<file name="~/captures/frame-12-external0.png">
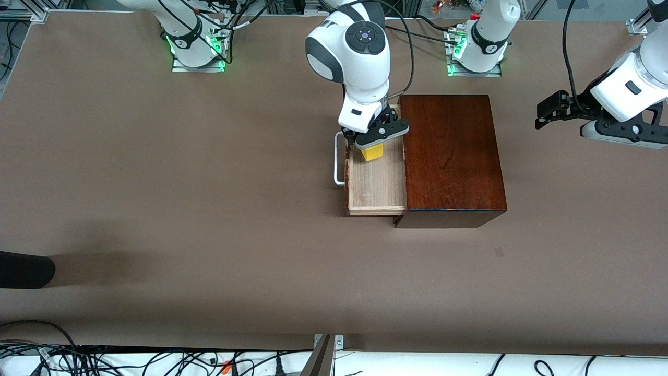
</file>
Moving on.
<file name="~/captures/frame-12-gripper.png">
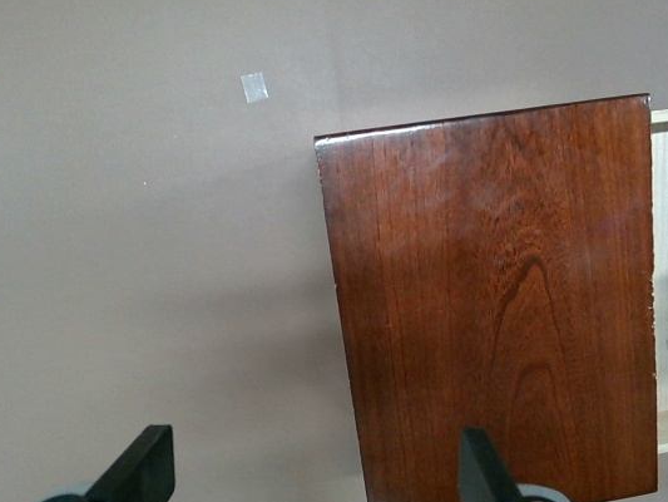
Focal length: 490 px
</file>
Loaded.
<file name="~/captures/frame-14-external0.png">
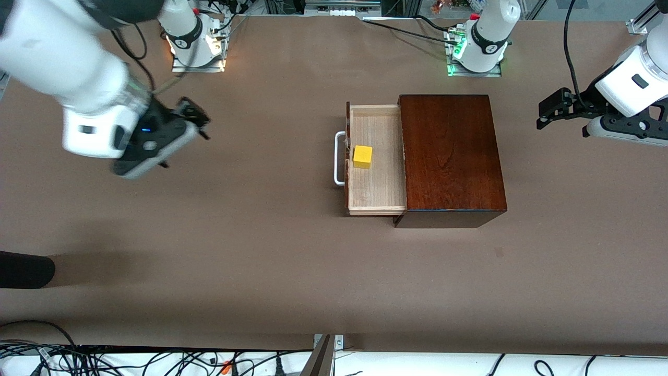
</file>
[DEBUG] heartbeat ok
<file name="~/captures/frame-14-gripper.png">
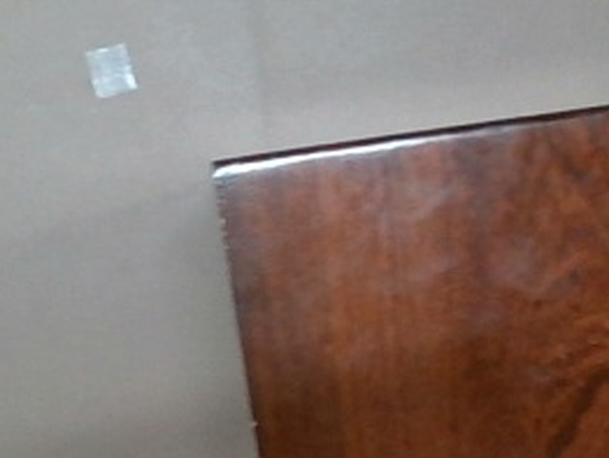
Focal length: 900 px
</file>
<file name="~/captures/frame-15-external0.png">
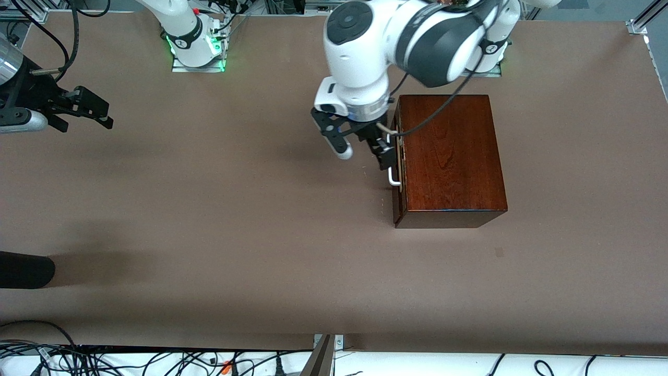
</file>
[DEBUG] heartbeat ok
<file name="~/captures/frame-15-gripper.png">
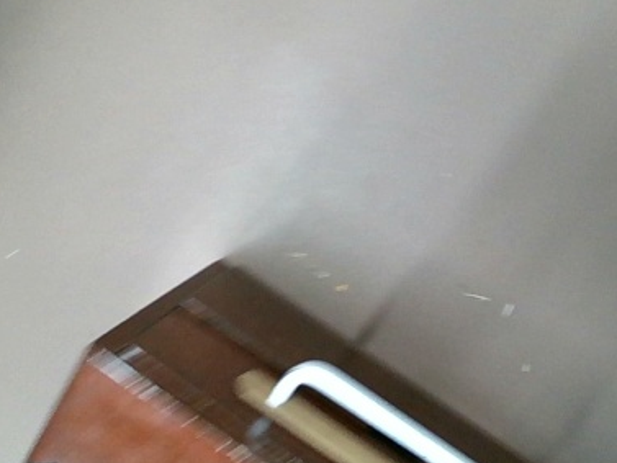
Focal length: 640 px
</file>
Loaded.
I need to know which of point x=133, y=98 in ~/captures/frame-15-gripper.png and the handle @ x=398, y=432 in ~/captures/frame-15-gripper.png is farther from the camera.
Between point x=133, y=98 in ~/captures/frame-15-gripper.png and the handle @ x=398, y=432 in ~/captures/frame-15-gripper.png, the more distant from the lens is point x=133, y=98 in ~/captures/frame-15-gripper.png.
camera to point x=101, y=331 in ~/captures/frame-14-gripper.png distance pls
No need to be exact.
Point x=101, y=331 in ~/captures/frame-14-gripper.png has a depth from the camera of 59 cm.
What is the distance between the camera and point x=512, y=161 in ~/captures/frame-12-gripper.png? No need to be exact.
The distance between the lens and point x=512, y=161 in ~/captures/frame-12-gripper.png is 36 cm.
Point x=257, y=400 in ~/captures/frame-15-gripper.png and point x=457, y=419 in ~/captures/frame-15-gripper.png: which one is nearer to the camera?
Weighing point x=257, y=400 in ~/captures/frame-15-gripper.png against point x=457, y=419 in ~/captures/frame-15-gripper.png for camera distance, the nearer is point x=257, y=400 in ~/captures/frame-15-gripper.png.
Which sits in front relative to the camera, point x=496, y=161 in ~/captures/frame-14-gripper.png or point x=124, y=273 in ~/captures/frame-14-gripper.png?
Of point x=496, y=161 in ~/captures/frame-14-gripper.png and point x=124, y=273 in ~/captures/frame-14-gripper.png, the one in front from the camera's view is point x=496, y=161 in ~/captures/frame-14-gripper.png.
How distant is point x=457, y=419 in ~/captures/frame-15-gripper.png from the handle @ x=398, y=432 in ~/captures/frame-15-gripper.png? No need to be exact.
The 3D distance between the handle @ x=398, y=432 in ~/captures/frame-15-gripper.png and point x=457, y=419 in ~/captures/frame-15-gripper.png comes to 17 cm.
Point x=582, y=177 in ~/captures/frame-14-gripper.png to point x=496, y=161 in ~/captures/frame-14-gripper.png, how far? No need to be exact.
Measured in 3D, the distance from point x=582, y=177 in ~/captures/frame-14-gripper.png to point x=496, y=161 in ~/captures/frame-14-gripper.png is 4 cm.
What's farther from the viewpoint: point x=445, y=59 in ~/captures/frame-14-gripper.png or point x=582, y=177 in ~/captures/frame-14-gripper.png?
Comparing how far point x=445, y=59 in ~/captures/frame-14-gripper.png and point x=582, y=177 in ~/captures/frame-14-gripper.png are from the camera, the farther is point x=445, y=59 in ~/captures/frame-14-gripper.png.
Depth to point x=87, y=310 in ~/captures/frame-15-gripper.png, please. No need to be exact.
Point x=87, y=310 in ~/captures/frame-15-gripper.png lies at roughly 54 cm from the camera.
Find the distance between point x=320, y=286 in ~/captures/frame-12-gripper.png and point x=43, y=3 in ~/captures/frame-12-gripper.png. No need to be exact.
A straight line from point x=320, y=286 in ~/captures/frame-12-gripper.png to point x=43, y=3 in ~/captures/frame-12-gripper.png would be 43 cm long.
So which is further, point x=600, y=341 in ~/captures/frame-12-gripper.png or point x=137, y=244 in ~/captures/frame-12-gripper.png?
Of point x=600, y=341 in ~/captures/frame-12-gripper.png and point x=137, y=244 in ~/captures/frame-12-gripper.png, the more distant from the viewpoint is point x=137, y=244 in ~/captures/frame-12-gripper.png.
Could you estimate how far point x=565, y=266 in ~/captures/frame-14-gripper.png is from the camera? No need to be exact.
Seen from the camera, point x=565, y=266 in ~/captures/frame-14-gripper.png lies at a depth of 39 cm.
